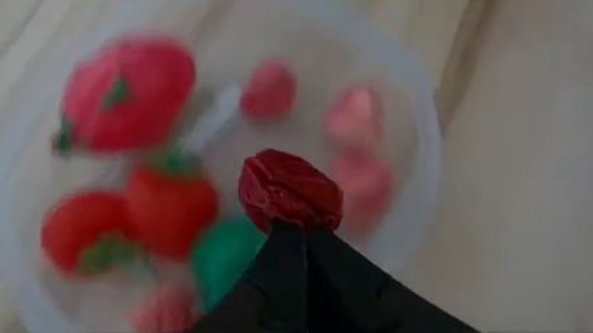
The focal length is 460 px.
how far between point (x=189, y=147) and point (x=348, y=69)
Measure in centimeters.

~8.9 cm

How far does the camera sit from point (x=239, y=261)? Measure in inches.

Roughly 6.3 in.

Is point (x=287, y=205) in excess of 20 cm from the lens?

No

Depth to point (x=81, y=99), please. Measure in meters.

It's roughly 0.189 m from the lens.

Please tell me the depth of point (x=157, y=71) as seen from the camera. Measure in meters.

About 0.192 m.

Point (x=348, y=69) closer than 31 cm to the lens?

Yes

